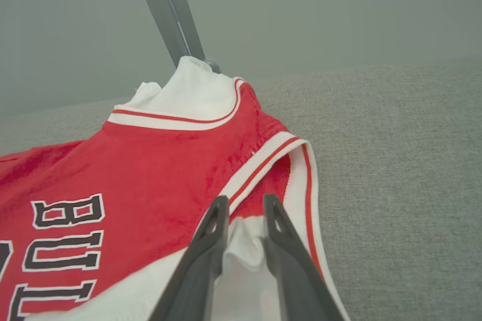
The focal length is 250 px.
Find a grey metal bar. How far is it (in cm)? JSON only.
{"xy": [176, 25], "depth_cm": 49.3}
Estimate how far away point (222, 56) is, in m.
0.543
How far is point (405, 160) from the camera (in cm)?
16.9
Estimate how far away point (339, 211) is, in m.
0.156
